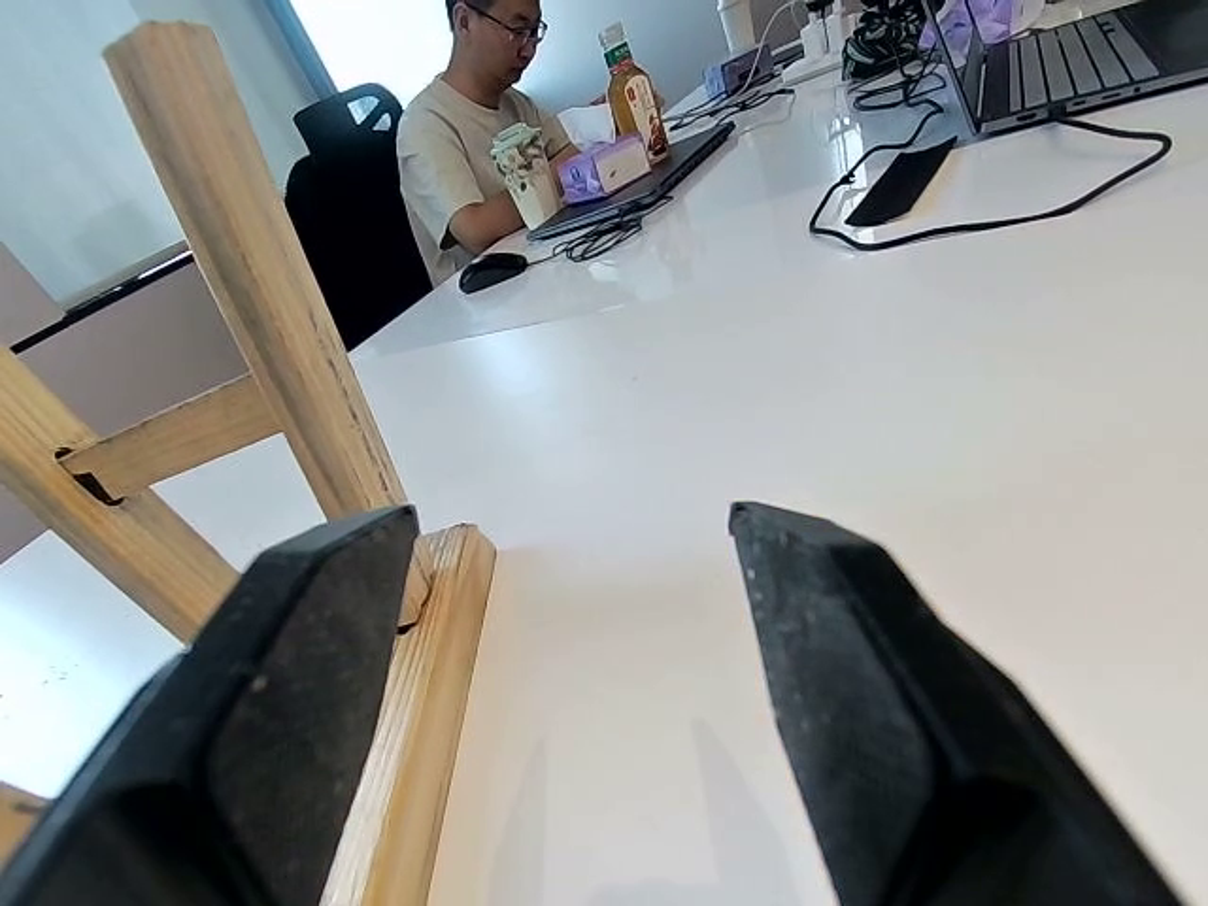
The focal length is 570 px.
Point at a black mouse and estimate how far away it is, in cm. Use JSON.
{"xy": [493, 268], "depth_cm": 81.0}
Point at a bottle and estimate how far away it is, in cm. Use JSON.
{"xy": [631, 93], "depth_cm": 86.4}
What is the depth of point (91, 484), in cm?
23.0
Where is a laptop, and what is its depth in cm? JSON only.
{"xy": [689, 151], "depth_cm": 87.2}
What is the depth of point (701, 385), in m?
0.348
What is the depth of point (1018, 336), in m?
0.265
